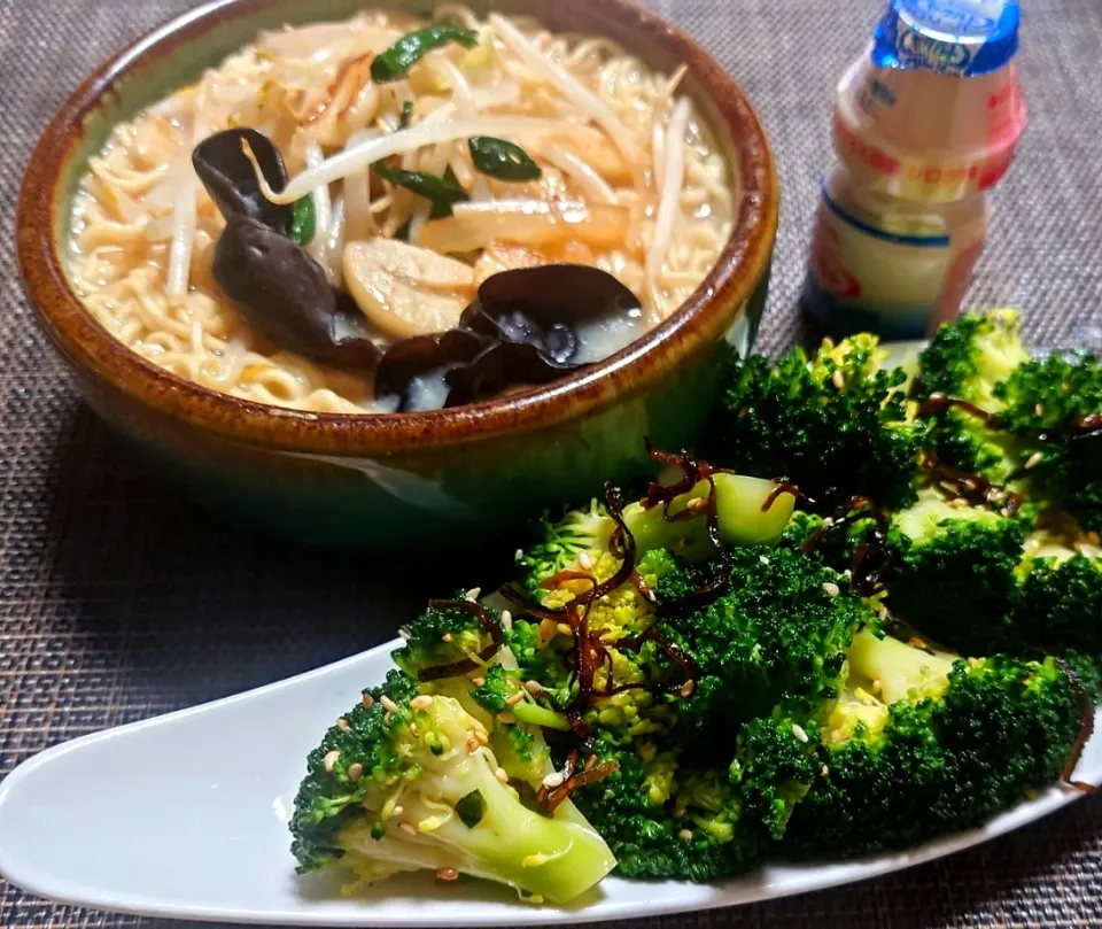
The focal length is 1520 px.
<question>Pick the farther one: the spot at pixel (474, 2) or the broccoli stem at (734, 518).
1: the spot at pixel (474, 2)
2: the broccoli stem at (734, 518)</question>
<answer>1</answer>
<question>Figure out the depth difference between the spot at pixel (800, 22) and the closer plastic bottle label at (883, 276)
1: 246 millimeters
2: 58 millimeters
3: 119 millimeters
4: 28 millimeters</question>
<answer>3</answer>
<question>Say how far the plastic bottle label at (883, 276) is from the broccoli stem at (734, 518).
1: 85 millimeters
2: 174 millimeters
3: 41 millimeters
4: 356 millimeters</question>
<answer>1</answer>
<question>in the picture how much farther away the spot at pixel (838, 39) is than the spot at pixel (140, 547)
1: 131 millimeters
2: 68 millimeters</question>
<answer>1</answer>
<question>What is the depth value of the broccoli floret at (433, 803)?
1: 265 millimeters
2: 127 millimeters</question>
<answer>1</answer>
